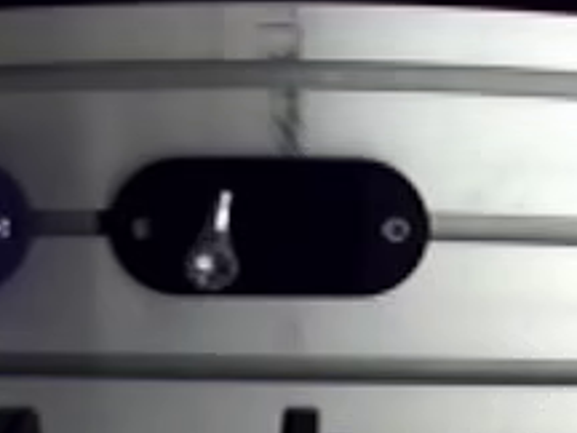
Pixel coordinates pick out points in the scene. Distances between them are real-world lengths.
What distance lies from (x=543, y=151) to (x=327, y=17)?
0.09 meters

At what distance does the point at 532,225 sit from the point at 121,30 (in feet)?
0.51

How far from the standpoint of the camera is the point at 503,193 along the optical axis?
0.34 meters

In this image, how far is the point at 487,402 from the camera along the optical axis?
0.35m

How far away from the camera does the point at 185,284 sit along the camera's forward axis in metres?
0.33

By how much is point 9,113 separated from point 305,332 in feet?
0.42

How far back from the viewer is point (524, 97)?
33.7 centimetres

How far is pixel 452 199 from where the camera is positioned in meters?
0.34

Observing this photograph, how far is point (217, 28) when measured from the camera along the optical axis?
1.104 ft

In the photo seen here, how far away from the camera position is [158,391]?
1.154 feet

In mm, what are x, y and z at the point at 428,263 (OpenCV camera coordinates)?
(47, 16, 344)

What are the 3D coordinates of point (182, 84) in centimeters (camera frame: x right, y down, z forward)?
(-3.6, -4.5, 34.4)

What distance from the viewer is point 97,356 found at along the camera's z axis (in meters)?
0.36

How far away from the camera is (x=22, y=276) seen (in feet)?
1.15

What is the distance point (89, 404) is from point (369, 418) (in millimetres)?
99

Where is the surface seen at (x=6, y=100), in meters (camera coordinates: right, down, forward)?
(-0.096, -0.041, 0.342)

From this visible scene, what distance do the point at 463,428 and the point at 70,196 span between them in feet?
0.52
